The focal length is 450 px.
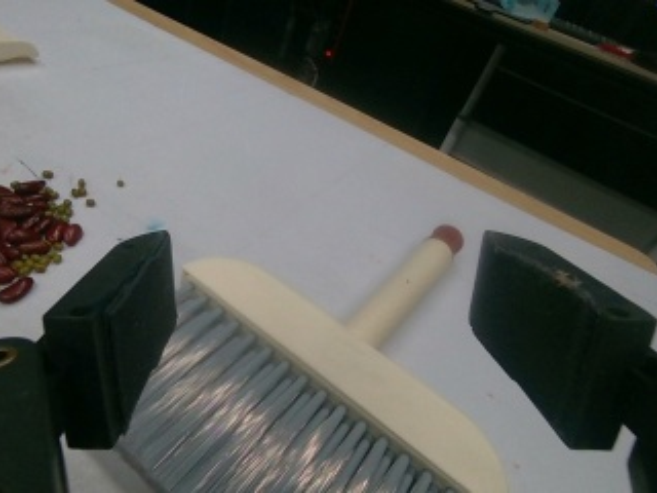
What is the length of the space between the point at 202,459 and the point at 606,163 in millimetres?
1673

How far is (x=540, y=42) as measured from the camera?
100.7cm

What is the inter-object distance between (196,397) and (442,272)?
0.623 feet

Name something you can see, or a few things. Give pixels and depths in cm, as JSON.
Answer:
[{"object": "brush", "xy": [337, 360], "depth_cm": 20.3}, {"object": "beans", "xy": [9, 241], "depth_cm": 20.2}]

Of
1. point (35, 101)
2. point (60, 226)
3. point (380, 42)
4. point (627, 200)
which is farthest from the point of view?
point (380, 42)

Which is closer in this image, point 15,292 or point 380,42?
point 15,292

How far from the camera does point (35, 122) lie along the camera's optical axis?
29.1 cm

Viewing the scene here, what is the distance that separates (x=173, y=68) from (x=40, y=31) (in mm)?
131

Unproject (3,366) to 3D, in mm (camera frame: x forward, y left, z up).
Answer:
(57, 45, -17)

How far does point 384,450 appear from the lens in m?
0.183

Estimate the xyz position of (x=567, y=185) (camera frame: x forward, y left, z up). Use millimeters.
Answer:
(1594, -811, 207)

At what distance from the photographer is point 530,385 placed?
0.275 ft

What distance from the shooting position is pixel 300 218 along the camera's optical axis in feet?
0.996

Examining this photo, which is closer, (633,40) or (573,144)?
(633,40)

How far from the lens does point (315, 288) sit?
0.255 metres

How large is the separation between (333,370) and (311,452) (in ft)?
0.117

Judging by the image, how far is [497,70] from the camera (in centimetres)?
154.3

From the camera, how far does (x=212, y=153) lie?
33.3 cm
